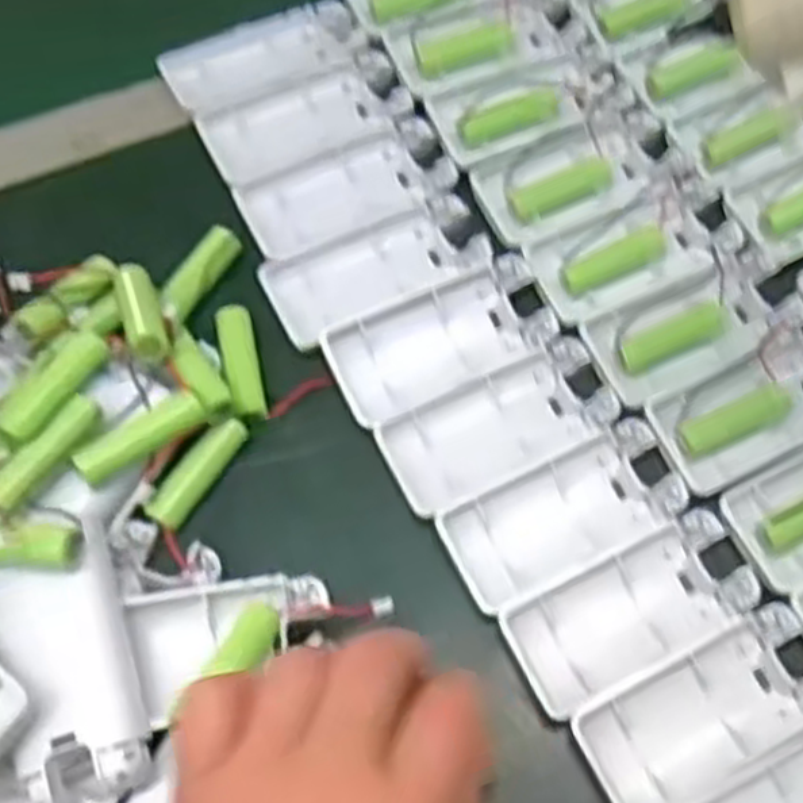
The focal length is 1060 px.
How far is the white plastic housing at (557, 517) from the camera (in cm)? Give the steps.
Edges: (445, 547), (654, 440)
Actual size: about 9.2 cm
Size in pixels = sqrt((654 - 445)^2 + (547 - 440)^2) = 235 px
Depth = focal length * actual size / size in pixels = 1060 * 9.2 / 235 = 41.5 cm
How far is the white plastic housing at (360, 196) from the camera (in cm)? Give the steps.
Edges: (254, 239), (449, 157)
Actual size: about 9.6 cm
Size in pixels = sqrt((449 - 254)^2 + (239 - 157)^2) = 212 px
Depth = focal length * actual size / size in pixels = 1060 * 9.6 / 212 = 48.0 cm
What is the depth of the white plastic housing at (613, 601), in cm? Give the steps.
Edges: (522, 672), (736, 551)
Actual size: about 9.3 cm
Size in pixels = sqrt((736 - 522)^2 + (672 - 551)^2) = 246 px
Depth = focal length * actual size / size in pixels = 1060 * 9.3 / 246 = 40.1 cm
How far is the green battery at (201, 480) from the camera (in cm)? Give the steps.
Edges: (238, 420), (156, 523)
Actual size: about 5.1 cm
Size in pixels = sqrt((238 - 156)^2 + (523 - 420)^2) = 132 px
Depth = focal length * actual size / size in pixels = 1060 * 5.1 / 132 = 41.0 cm
